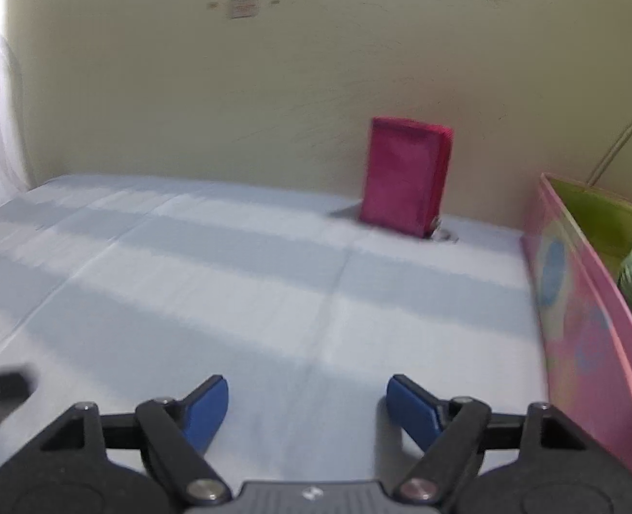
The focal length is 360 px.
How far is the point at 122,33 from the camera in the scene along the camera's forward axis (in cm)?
36.9

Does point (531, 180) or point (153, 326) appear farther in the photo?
point (531, 180)

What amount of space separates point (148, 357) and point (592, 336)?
0.222 metres

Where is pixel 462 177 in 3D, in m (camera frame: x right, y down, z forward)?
(0.146, -0.083, 0.338)

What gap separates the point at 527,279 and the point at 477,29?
0.231 m

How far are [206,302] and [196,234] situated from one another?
0.330ft

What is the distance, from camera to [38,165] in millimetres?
534

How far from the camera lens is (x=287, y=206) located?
0.359m

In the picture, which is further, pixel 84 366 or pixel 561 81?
pixel 561 81

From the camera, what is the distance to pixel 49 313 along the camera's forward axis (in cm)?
19.9

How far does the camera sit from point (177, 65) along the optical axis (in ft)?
1.227

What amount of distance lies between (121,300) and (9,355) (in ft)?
0.292

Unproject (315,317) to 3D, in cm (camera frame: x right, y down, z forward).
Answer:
(0.0, 3.5, 20.6)

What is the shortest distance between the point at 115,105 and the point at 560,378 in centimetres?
56.6

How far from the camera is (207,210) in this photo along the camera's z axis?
1.141 feet

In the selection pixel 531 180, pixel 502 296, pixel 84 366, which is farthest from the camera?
pixel 531 180

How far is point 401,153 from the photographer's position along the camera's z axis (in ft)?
0.941

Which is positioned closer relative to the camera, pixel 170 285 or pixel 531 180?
pixel 170 285

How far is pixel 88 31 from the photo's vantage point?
0.378 meters

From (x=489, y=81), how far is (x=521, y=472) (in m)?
0.336

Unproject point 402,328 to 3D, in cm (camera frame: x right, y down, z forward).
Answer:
(4.9, 4.0, 19.9)

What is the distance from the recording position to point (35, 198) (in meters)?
0.423

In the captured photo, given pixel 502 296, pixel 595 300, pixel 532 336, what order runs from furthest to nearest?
pixel 502 296, pixel 532 336, pixel 595 300
